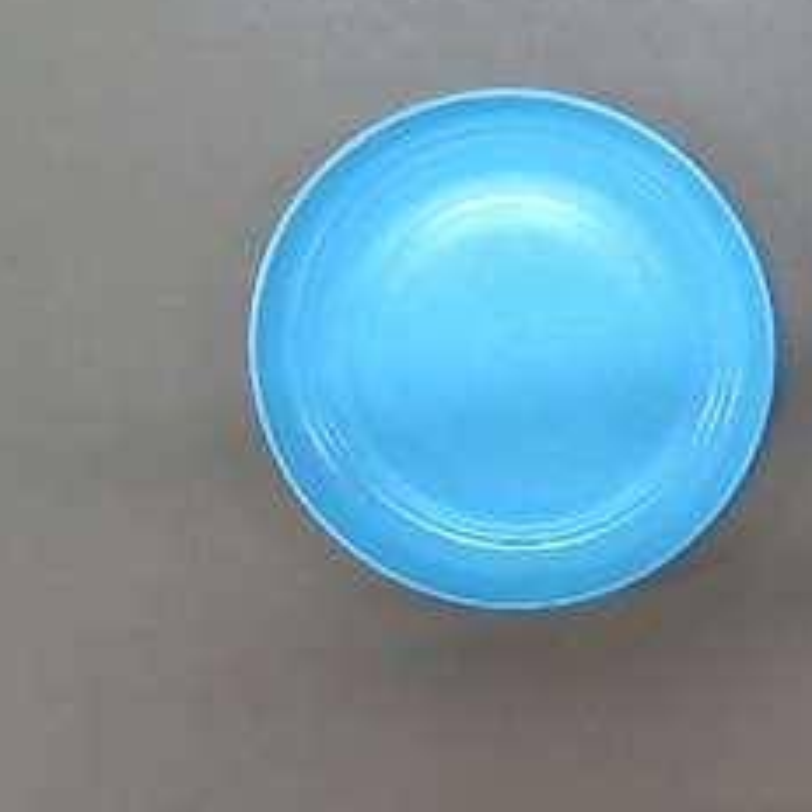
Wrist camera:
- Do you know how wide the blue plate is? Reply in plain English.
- Probably around 19.4 cm.
